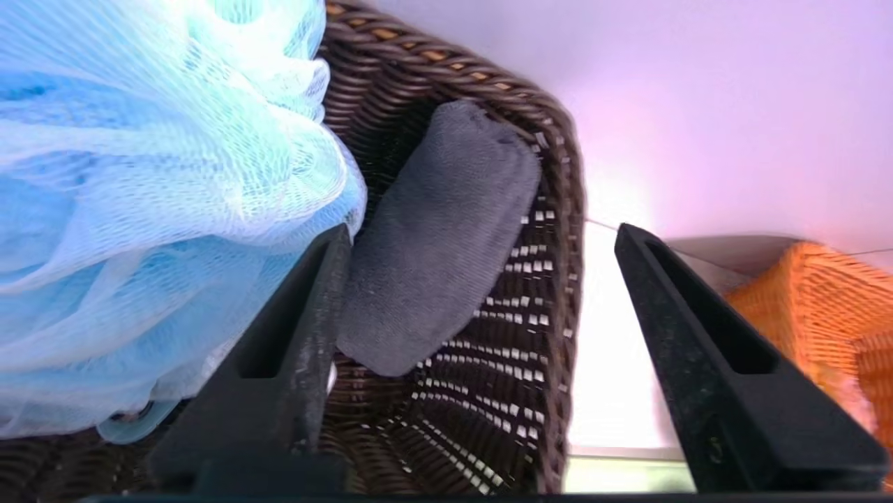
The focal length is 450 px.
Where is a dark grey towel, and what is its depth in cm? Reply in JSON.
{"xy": [432, 249], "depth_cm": 19.6}
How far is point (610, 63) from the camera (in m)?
0.198
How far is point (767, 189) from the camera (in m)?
0.278
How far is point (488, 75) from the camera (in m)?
0.199
